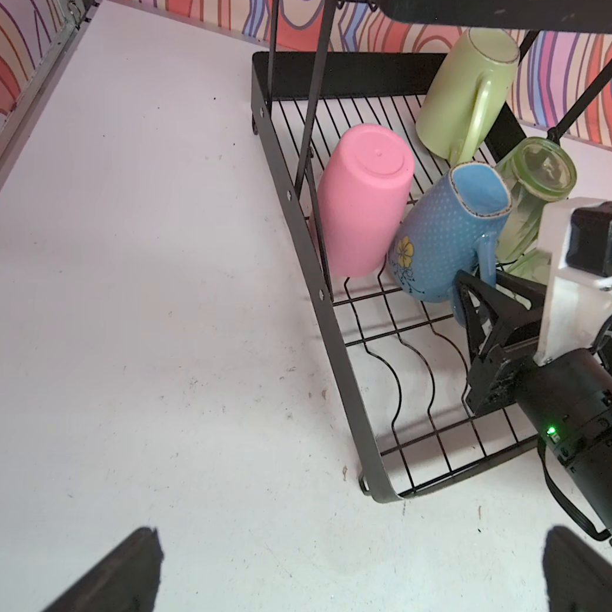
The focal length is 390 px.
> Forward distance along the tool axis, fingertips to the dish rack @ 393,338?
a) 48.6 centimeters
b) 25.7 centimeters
b)
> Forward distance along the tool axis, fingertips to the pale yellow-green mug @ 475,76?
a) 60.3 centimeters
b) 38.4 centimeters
b)
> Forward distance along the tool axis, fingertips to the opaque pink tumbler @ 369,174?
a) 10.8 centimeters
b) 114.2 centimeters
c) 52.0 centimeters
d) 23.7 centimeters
d)
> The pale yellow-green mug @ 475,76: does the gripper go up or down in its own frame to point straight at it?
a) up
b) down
a)
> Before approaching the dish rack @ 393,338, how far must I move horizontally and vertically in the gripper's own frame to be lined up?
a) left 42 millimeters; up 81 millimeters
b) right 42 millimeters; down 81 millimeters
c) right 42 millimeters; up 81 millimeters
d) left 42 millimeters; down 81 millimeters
b)
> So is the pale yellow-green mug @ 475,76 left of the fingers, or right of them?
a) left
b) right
b)
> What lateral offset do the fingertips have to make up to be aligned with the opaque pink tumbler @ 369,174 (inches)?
Right 0.6 inches
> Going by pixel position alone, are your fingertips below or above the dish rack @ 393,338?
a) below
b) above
a)
